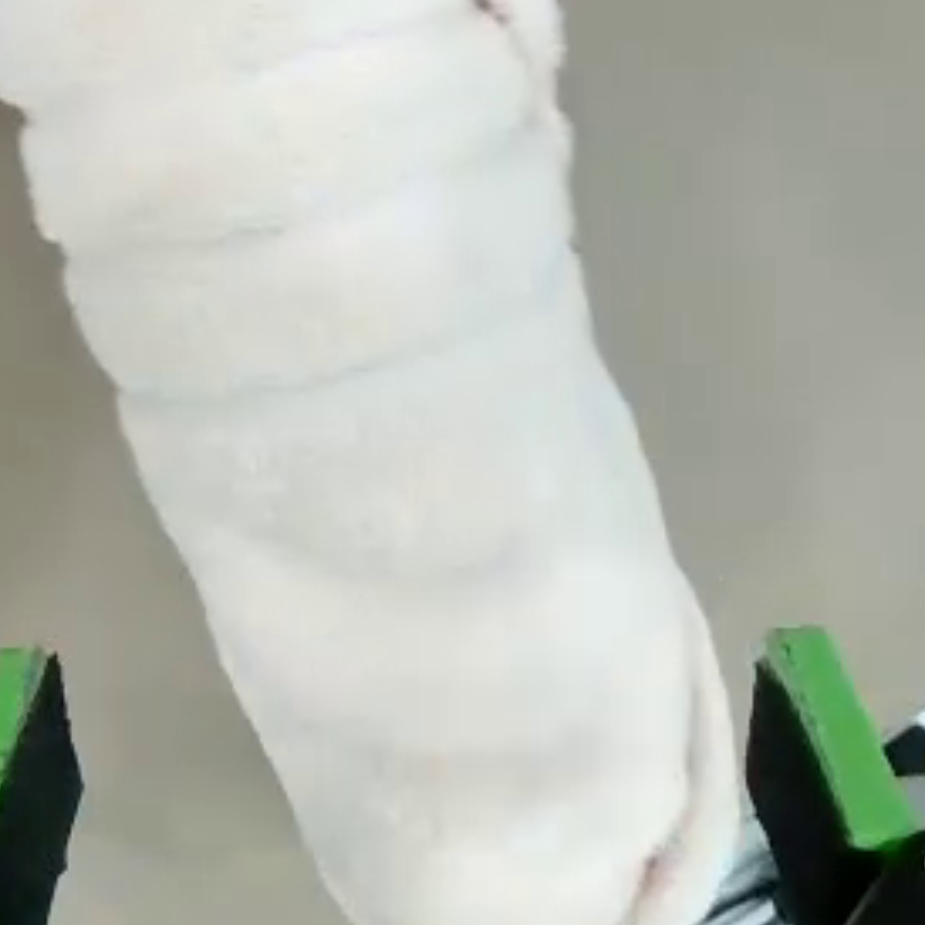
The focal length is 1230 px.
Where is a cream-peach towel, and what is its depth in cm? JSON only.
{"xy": [332, 315], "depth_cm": 14.8}
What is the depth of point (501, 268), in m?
0.152
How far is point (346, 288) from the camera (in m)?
0.147
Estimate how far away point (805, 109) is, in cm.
24.1
